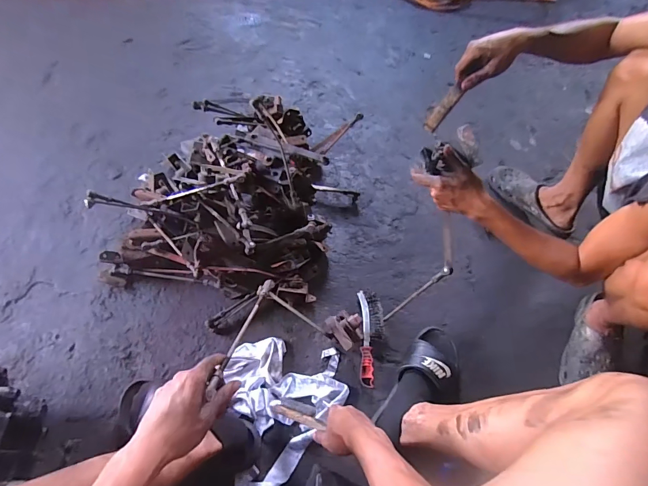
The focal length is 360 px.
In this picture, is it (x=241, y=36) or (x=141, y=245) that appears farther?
(x=241, y=36)

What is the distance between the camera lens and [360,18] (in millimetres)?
1600

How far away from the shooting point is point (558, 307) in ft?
3.091

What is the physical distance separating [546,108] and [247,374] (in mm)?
1450

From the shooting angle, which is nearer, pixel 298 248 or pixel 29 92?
pixel 298 248

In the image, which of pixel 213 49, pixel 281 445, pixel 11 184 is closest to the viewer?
pixel 281 445

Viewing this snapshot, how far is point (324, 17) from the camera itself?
1.598m

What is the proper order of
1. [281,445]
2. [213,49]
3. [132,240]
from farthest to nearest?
[213,49] → [132,240] → [281,445]

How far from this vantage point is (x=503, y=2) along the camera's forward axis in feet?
5.424

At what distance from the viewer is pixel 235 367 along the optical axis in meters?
0.801

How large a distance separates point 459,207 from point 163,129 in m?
0.971

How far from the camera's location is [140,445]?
0.399 metres

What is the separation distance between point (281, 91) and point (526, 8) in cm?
121.8

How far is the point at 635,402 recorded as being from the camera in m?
0.357

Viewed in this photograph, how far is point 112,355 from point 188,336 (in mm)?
161

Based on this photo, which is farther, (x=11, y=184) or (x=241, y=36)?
(x=241, y=36)

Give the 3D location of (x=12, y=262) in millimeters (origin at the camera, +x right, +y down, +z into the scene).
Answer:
(-773, 50, 903)

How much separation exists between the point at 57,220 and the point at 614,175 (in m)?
1.293

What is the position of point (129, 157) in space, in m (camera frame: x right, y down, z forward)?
(-0.595, -0.262, 1.115)

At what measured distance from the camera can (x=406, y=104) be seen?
131.2 centimetres

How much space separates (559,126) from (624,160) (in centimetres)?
78.2

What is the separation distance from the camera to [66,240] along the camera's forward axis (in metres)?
0.946

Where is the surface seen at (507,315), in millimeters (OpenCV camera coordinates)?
(498, 198, 988)
